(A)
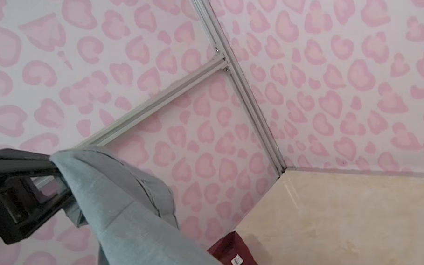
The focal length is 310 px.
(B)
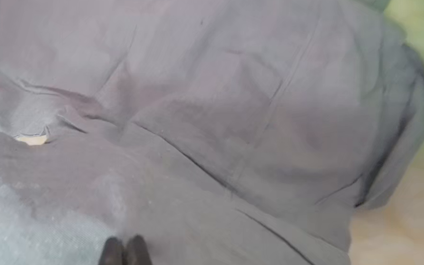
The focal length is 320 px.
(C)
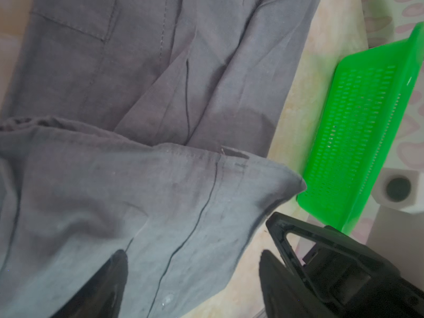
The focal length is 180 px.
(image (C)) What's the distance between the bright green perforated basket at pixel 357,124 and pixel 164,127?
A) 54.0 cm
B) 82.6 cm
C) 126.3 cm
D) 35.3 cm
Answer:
D) 35.3 cm
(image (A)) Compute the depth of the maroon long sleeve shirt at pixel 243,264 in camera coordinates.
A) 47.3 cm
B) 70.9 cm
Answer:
B) 70.9 cm
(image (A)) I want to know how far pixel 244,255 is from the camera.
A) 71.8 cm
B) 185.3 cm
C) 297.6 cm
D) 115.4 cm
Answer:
A) 71.8 cm
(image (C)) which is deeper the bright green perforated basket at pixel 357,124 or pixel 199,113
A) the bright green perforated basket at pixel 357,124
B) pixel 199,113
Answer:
A) the bright green perforated basket at pixel 357,124
